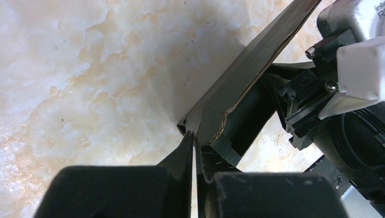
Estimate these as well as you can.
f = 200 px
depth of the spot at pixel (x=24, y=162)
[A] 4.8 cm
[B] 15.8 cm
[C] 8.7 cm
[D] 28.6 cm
[B] 15.8 cm
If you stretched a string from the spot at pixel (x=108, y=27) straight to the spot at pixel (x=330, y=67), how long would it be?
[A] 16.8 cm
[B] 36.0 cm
[A] 16.8 cm
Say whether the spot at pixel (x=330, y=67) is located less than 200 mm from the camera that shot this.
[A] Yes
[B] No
[A] Yes
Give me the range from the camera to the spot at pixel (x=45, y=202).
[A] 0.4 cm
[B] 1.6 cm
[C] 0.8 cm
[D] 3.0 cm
[D] 3.0 cm
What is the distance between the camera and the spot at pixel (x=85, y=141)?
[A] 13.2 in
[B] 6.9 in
[B] 6.9 in
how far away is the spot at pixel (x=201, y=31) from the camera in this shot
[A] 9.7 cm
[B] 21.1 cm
[B] 21.1 cm
